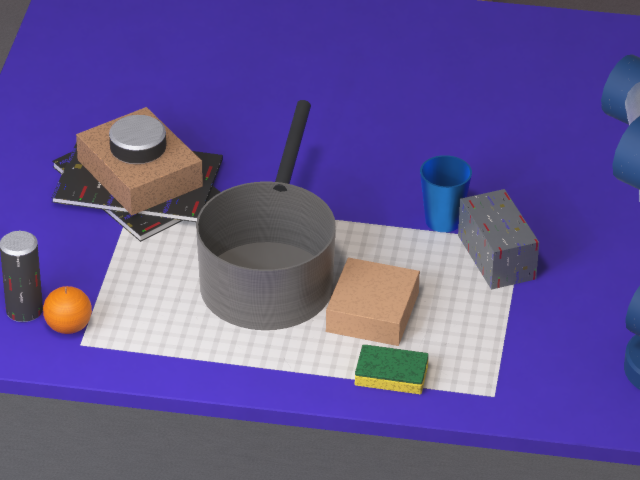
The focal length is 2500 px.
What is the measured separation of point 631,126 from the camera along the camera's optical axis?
3188mm

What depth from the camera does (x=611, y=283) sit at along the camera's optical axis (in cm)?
366.9

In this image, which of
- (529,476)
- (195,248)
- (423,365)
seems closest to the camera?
(423,365)

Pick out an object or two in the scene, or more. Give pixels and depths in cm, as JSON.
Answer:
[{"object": "can", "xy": [21, 276], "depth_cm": 353.1}]

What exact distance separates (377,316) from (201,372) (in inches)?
10.27

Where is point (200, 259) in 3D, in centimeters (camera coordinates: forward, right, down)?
(358.0, -17.1, 2.8)

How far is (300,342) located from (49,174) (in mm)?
543

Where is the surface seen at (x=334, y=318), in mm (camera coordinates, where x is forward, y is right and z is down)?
(3559, 21, 112)

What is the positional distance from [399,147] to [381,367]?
1.748 feet

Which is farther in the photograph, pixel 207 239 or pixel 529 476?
pixel 529 476

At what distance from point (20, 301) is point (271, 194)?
402mm

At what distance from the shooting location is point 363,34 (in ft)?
13.588

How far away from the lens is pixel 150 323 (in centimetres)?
359.2

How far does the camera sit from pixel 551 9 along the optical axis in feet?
13.784

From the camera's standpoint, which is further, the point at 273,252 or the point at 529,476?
the point at 529,476

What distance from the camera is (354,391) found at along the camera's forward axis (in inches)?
137.37

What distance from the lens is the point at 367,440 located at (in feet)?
15.224

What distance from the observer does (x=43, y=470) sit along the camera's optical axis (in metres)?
4.573
